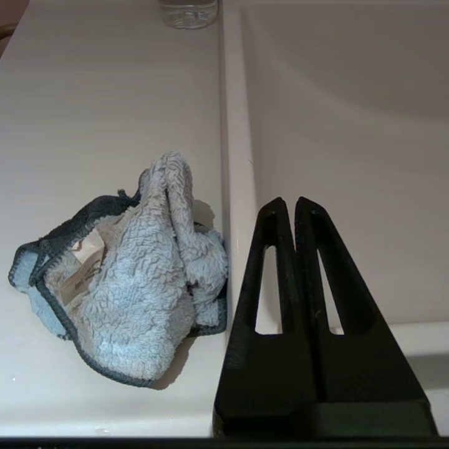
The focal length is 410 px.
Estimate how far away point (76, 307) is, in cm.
21.6
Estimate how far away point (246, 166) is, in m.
0.26
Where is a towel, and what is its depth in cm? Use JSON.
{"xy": [130, 275], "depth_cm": 19.8}
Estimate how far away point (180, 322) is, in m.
0.21
